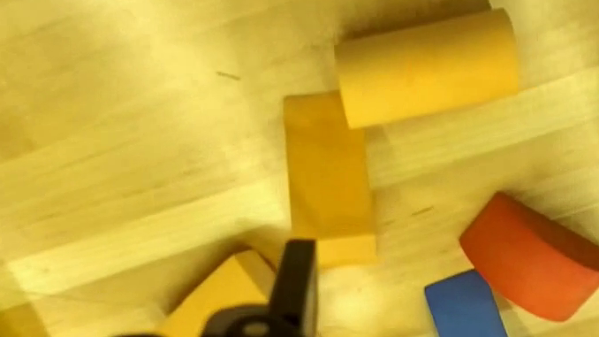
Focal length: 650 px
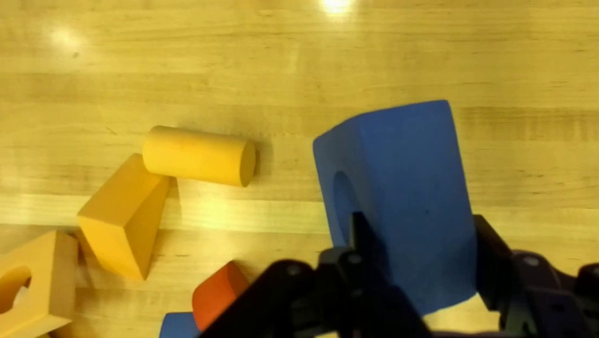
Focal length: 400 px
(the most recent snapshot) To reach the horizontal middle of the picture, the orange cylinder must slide right.
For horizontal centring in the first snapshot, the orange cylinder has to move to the left.
